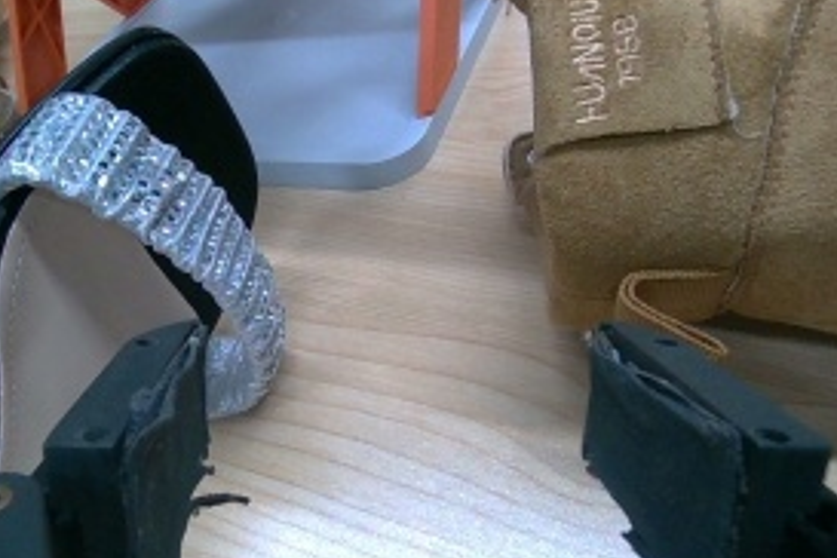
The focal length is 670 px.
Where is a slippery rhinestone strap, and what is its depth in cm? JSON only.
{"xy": [84, 151], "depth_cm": 15.6}
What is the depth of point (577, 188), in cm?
13.8
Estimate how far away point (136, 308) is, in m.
0.20
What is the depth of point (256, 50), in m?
0.35
